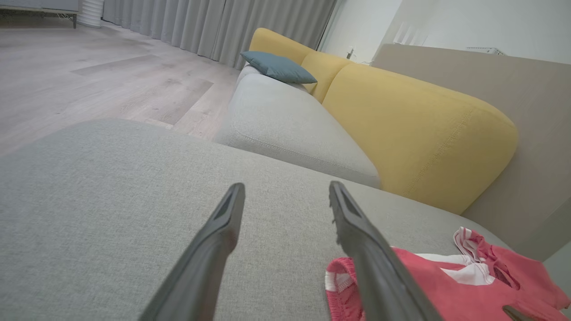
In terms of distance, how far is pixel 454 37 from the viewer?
1371 millimetres

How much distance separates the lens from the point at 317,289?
9.01 inches

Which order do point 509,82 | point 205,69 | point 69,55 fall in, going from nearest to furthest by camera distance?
point 509,82 → point 69,55 → point 205,69

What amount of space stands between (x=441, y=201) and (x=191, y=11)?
12.352 ft

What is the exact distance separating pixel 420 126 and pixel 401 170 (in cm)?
15.6

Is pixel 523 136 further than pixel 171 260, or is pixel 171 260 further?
pixel 523 136

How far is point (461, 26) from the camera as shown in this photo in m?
1.337

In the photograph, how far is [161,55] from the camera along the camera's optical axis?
2.448 meters

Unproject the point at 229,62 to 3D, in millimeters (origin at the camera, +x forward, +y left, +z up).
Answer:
(3414, 879, 1700)

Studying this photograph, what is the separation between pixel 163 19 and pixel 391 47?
10.395ft

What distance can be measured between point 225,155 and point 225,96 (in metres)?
1.759

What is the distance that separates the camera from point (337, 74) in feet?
5.072

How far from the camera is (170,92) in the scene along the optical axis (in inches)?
61.54

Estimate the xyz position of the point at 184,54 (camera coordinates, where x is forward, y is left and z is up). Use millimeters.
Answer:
(2926, 1387, 1586)

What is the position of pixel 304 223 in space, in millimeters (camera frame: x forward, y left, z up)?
(305, -27, -74)

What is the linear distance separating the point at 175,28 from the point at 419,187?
148.31 inches

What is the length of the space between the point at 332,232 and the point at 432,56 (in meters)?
1.337

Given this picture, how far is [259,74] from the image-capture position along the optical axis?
57.71 inches

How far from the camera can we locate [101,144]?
1.010 ft

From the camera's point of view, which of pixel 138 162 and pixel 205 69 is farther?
pixel 205 69

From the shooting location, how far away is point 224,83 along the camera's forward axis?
2364 millimetres

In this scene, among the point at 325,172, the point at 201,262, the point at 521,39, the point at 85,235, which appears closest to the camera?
the point at 201,262
